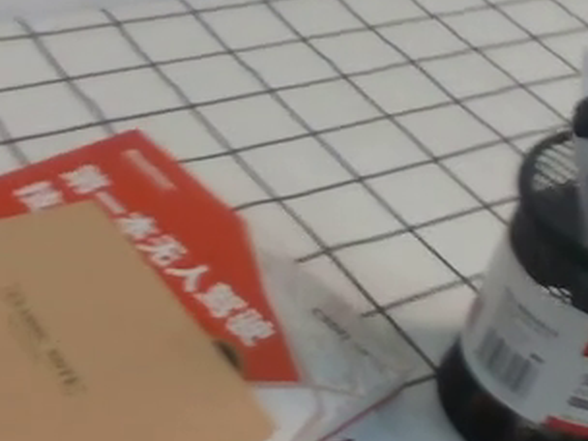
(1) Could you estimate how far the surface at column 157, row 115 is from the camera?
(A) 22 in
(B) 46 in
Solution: A
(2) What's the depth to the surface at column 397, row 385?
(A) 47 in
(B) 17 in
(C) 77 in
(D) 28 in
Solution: B
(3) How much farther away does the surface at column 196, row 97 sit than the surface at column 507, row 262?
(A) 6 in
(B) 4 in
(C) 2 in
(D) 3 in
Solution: A
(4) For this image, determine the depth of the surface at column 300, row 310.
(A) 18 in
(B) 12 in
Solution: A
